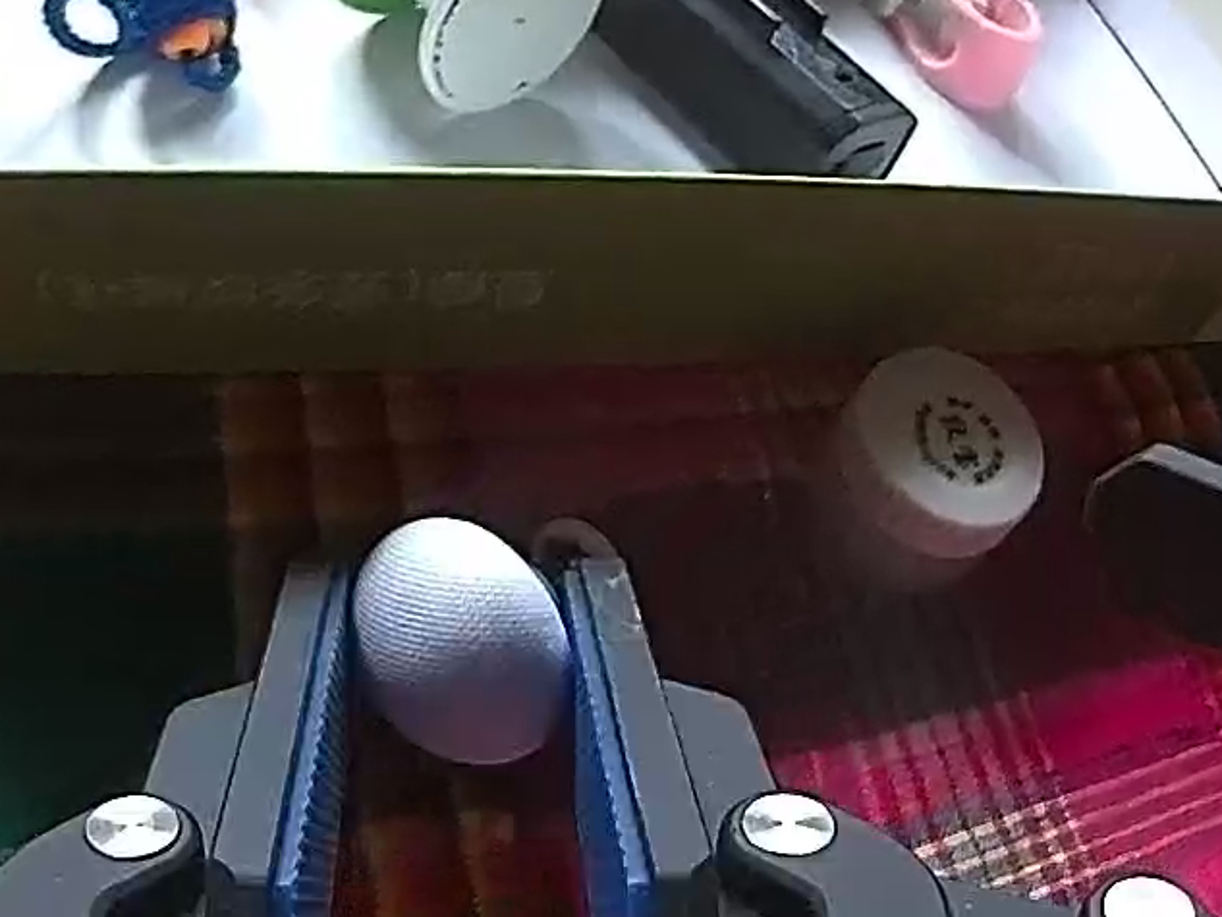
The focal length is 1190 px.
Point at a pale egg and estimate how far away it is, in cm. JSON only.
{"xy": [458, 663], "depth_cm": 10.6}
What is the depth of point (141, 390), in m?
0.14
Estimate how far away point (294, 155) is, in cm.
17.2
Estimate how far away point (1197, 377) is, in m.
0.17
